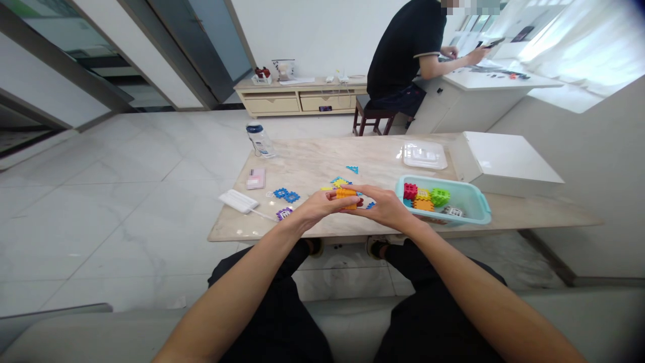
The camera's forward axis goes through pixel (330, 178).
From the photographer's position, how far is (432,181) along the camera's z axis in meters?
0.549

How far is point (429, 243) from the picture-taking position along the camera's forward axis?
28.2 cm

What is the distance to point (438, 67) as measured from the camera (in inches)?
32.75

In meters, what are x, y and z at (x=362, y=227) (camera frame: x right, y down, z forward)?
(0.108, 0.219, 0.533)

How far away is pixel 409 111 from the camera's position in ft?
3.853

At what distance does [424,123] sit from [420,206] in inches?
37.03

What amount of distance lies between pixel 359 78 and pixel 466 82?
1.135 metres

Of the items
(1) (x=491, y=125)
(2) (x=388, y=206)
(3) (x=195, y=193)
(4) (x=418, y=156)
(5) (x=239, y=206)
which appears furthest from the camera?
(3) (x=195, y=193)

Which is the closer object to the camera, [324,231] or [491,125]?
[324,231]

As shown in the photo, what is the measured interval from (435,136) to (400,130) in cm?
83.6

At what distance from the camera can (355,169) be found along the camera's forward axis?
734mm

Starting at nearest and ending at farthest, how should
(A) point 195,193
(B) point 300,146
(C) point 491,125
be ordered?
(B) point 300,146 → (C) point 491,125 → (A) point 195,193

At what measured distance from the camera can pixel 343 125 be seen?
72.88 inches

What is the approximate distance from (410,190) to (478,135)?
0.502 meters

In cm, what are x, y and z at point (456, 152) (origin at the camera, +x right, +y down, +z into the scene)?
(59.3, -16.4, 75.0)

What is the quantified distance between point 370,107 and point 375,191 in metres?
1.235

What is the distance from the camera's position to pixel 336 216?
0.568 metres

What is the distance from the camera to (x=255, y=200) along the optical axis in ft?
1.948

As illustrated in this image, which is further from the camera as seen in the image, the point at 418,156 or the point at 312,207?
the point at 418,156

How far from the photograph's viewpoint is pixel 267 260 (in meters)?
0.269

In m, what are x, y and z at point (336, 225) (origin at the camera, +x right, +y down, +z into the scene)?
(0.018, 0.211, 0.541)

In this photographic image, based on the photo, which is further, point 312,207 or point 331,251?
point 331,251

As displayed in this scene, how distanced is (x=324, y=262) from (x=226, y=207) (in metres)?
0.637
